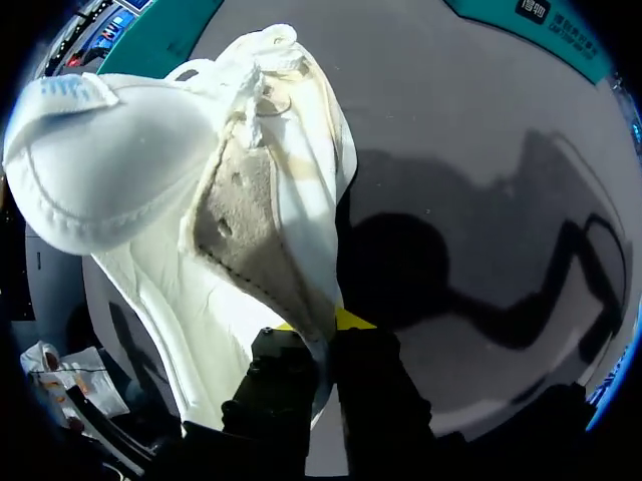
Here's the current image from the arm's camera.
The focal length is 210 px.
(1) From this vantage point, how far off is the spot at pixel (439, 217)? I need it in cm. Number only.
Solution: 13
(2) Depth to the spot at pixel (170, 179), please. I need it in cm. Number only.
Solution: 17
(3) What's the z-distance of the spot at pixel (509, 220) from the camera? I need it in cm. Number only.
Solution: 11
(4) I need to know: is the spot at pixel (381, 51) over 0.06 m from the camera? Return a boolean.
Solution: true
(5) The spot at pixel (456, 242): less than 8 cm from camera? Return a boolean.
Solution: false
